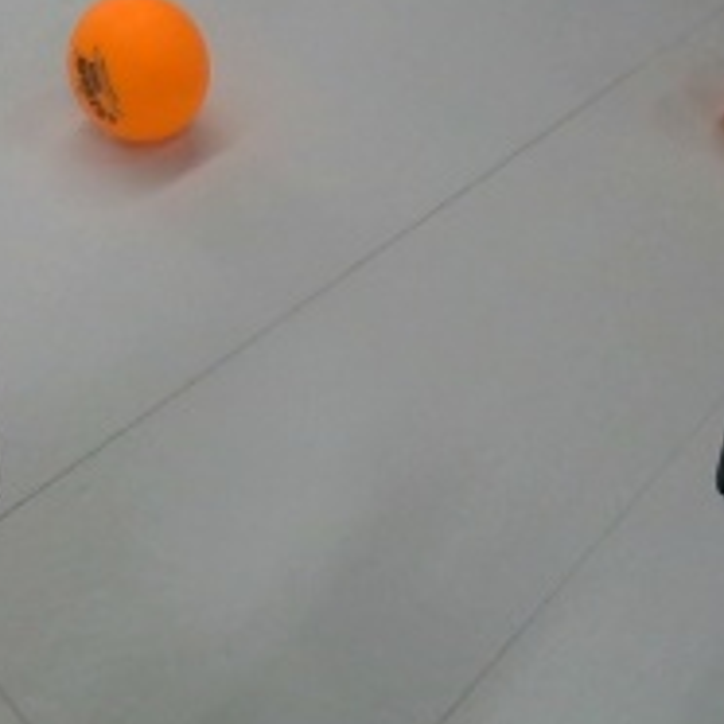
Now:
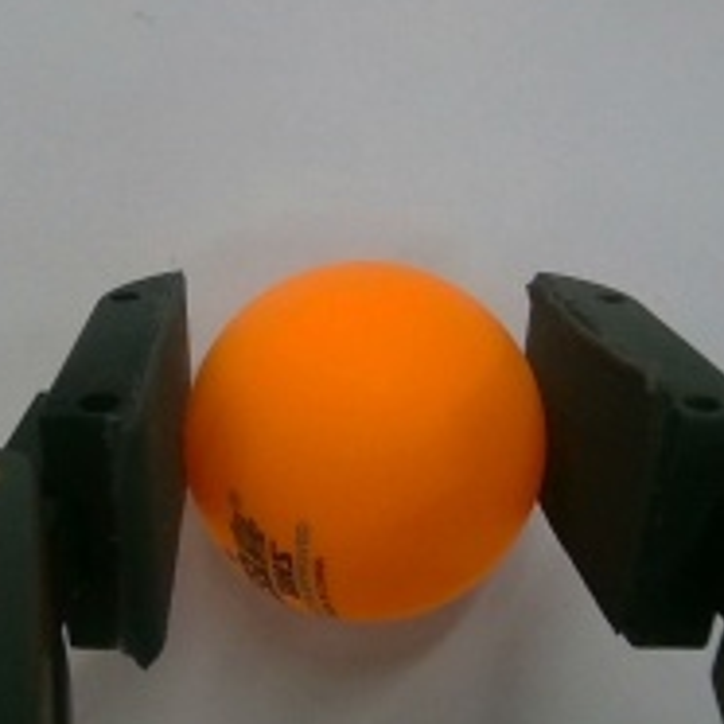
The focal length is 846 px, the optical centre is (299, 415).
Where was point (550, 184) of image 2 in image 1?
[249, 40]
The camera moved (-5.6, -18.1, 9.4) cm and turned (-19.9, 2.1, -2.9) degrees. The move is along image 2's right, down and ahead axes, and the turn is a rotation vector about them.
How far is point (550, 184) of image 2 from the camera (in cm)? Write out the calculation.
Same point in image 1: (249, 40)
Lens distortion: small
With the camera's turn undone = (249, 40) rotated by (19.9, -2.1, 2.9) degrees = (233, -402)
Shift in y = -402 - 184 = -586 px
Pixels from centre = -402 - 415 = -817 px
Depth = (focal length * move down - pixels from centre * move ahead) / shift = (846 * (-18.1) - (-817) * 9.4) / (-586) = (-15312.6 - (-7679.8)) / (-586) = -7632.8 / (-586) = 13.0 cm
